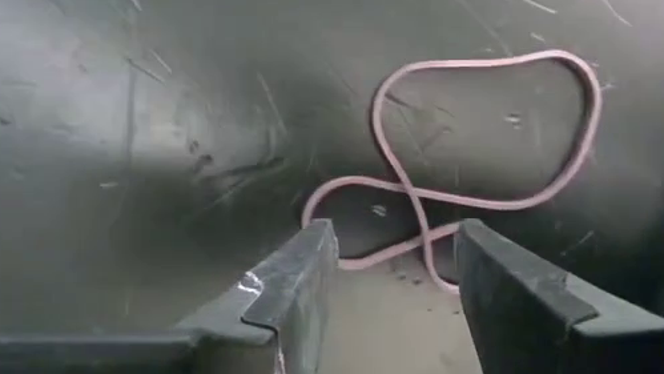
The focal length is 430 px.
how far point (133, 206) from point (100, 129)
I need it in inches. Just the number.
1
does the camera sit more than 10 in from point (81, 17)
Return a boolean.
False
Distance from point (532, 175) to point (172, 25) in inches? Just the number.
5
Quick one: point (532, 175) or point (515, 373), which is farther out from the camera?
point (532, 175)
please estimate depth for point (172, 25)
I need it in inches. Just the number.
5
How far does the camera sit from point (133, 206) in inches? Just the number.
5
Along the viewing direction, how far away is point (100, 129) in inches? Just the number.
5
